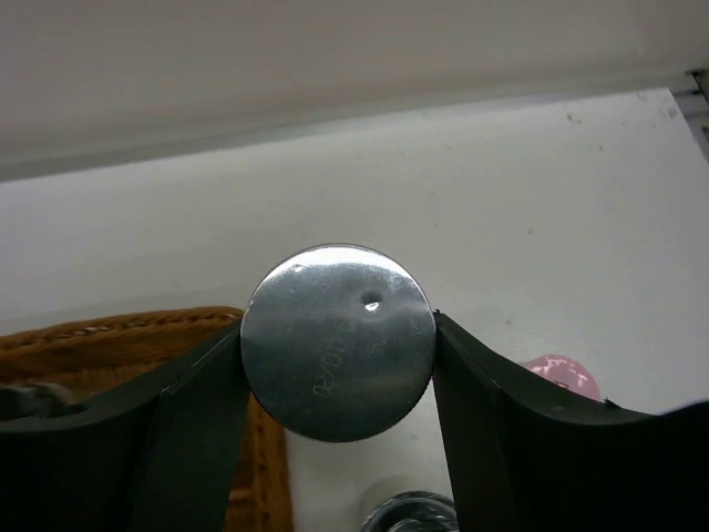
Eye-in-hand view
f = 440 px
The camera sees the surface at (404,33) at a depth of 37.8 cm.
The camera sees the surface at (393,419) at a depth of 12.2 cm.
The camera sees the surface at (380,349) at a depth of 12.4 cm.
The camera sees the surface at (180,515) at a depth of 8.5 cm.
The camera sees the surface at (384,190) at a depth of 40.9 cm.
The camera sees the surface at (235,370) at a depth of 12.2 cm.
